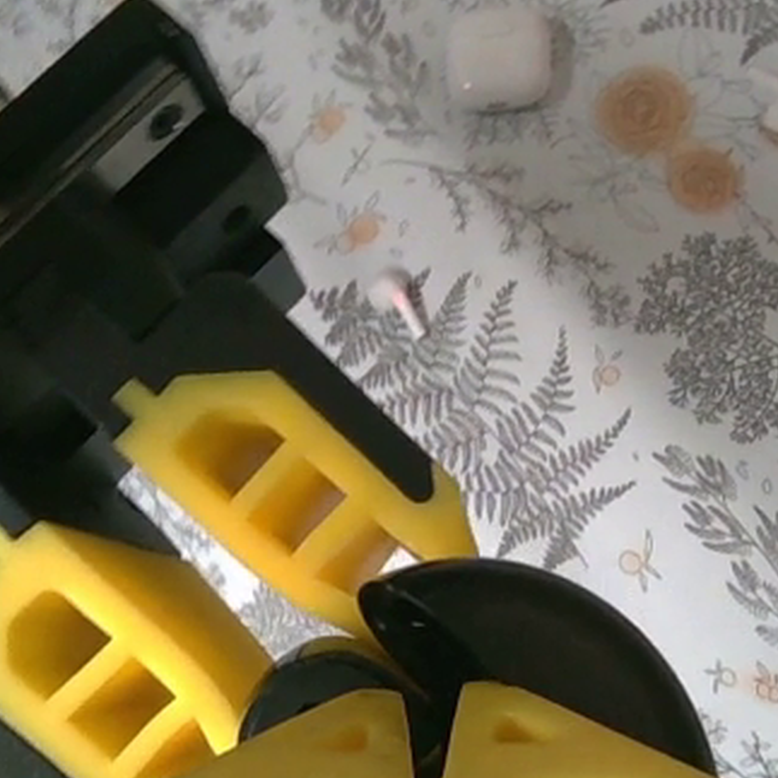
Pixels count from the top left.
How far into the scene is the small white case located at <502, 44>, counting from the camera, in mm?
Its depth is about 401 millimetres.
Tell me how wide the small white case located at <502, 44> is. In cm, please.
Roughly 4 centimetres.
